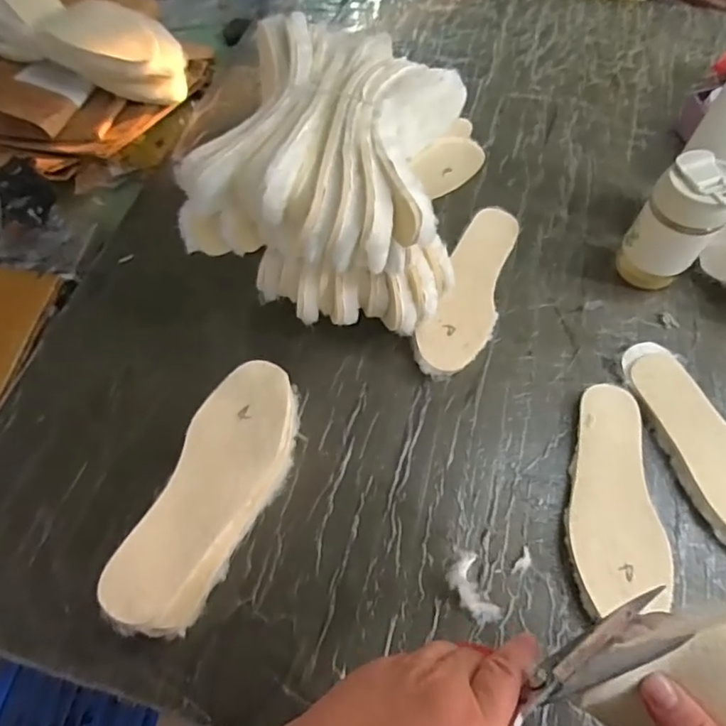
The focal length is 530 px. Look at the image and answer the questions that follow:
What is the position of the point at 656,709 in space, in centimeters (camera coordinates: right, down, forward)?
(13.5, 15.9, 24.4)

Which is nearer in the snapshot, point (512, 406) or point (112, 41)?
point (512, 406)

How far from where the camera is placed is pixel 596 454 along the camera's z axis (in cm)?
55.4

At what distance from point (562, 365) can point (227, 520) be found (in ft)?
1.351

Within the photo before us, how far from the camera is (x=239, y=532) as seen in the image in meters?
0.496

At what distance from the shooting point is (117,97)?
791 millimetres

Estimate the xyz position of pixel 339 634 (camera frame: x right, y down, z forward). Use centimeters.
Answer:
(-2.2, 25.1, 49.3)

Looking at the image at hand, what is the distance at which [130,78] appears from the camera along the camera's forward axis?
29.67 inches

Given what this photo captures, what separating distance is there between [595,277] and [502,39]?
489mm

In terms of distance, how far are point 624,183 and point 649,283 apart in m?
0.171

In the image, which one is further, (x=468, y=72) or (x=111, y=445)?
(x=468, y=72)

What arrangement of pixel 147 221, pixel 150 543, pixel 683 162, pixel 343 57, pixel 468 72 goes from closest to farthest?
pixel 150 543 → pixel 343 57 → pixel 683 162 → pixel 147 221 → pixel 468 72

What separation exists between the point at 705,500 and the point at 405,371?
0.333m

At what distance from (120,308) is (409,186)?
39.7 centimetres

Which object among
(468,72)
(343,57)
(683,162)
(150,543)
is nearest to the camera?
(150,543)

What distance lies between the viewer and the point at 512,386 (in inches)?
24.27

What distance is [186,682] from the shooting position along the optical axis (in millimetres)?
473

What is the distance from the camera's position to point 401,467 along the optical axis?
573 millimetres

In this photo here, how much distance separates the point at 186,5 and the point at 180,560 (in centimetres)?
101.5

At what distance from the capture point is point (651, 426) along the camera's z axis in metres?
0.580

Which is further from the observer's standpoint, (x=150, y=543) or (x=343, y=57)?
(x=343, y=57)

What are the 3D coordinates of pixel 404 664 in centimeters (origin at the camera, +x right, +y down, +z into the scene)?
(2.1, 15.1, 26.6)

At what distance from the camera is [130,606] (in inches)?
17.26
